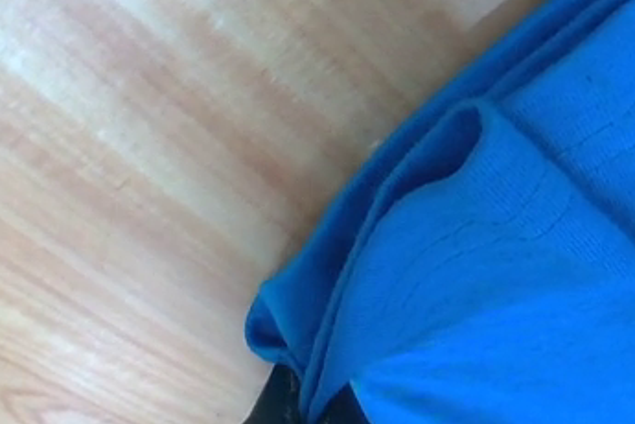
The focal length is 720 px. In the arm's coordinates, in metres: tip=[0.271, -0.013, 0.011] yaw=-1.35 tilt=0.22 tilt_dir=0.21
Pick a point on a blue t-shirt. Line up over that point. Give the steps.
Blue t-shirt: at (634, 264)
Spot straight below the gripper: (309, 377)
Offset right in the picture ≈ 0.057 m
Offset up in the picture ≈ 0.034 m
Picture right, in the arm's axes = (cos(yaw), sin(yaw)) = (cos(-1.35), sin(-1.35)) = (0.219, -0.976)
Picture up, in the arm's axes = (-sin(yaw), cos(yaw)) = (0.976, 0.219)
Move = offset right × picture right + offset up × picture up = 0.057 × (0.219, -0.976) + 0.034 × (0.976, 0.219) = (0.046, -0.048) m
Goal = tip + move = (0.271, -0.013) + (0.046, -0.048) = (0.317, -0.061) m
Length of the move = √(0.046² + (-0.048)²) = 0.066 m
Lined up before moving (within 0.02 m)? 0.066 ≥ 0.02, so no
